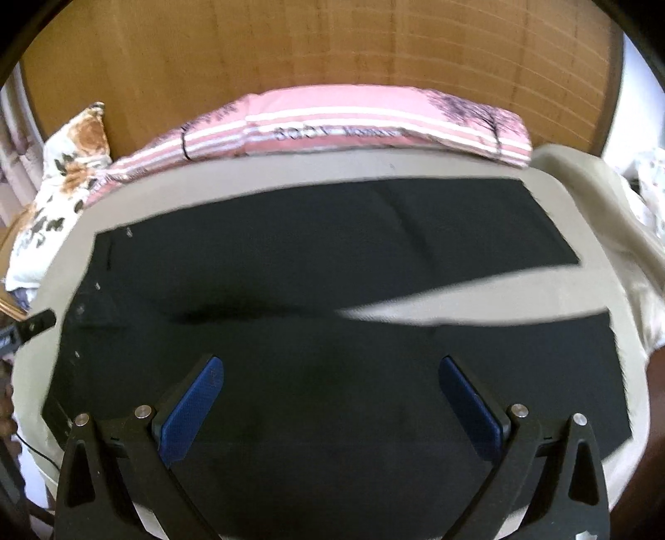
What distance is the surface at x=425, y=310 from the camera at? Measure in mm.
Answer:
226 mm
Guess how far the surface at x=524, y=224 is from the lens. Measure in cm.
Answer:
28.2 cm
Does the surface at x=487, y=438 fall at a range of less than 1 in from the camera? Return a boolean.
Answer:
false
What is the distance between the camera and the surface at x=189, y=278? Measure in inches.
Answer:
10.0 in
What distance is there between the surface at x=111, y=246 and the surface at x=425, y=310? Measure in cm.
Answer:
44.7 cm
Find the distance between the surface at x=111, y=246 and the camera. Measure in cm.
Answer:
29.4 cm
